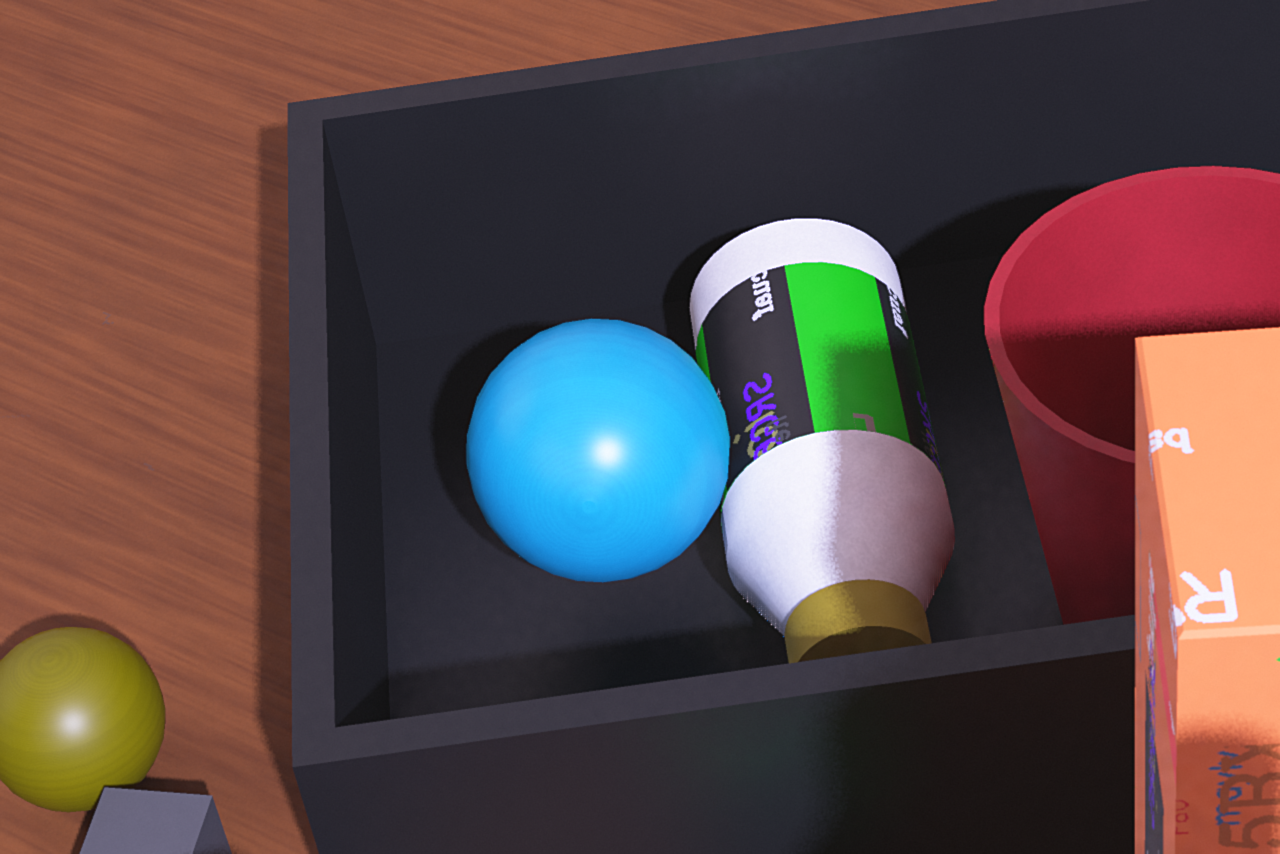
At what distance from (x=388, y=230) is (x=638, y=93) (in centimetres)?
7.1

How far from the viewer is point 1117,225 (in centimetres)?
64.7

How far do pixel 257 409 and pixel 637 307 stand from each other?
0.097m

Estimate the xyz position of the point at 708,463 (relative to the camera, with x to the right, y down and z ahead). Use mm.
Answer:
(14, 8, 646)

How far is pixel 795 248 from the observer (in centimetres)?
69.4

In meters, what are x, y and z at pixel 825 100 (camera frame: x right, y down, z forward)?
(0.043, -0.077, 0.719)

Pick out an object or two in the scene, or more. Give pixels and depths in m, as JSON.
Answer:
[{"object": "bottle", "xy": [823, 438], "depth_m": 0.651}]

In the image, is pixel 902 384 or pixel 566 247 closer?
pixel 902 384

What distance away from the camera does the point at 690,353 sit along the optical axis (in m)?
0.746

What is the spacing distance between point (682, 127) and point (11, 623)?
194 mm

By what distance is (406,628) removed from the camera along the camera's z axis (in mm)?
693

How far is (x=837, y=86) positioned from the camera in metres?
0.717

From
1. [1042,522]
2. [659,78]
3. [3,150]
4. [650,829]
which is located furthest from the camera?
[3,150]

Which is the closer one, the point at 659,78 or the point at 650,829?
the point at 650,829

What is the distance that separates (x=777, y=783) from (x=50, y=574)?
0.214 m

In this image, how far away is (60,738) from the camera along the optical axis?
2.107ft

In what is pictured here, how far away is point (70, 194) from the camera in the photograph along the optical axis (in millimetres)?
821

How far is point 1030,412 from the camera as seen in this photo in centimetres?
59.9
